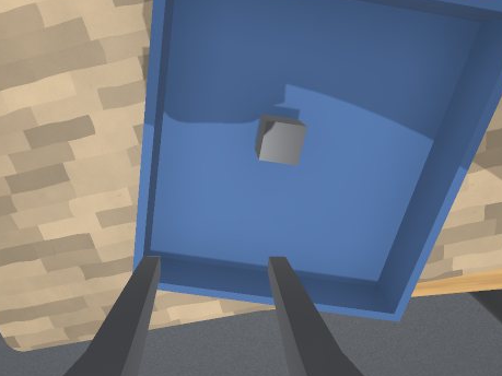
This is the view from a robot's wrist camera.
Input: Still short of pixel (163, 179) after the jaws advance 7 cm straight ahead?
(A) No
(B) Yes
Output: B
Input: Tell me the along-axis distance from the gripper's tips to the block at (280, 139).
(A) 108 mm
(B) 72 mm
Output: A
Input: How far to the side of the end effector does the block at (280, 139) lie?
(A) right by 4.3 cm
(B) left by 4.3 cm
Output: A
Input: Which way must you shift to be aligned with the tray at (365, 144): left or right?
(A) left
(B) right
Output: B
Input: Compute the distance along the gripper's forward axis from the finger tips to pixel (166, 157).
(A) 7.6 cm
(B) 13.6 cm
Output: B
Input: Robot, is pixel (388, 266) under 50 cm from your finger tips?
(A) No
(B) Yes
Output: B
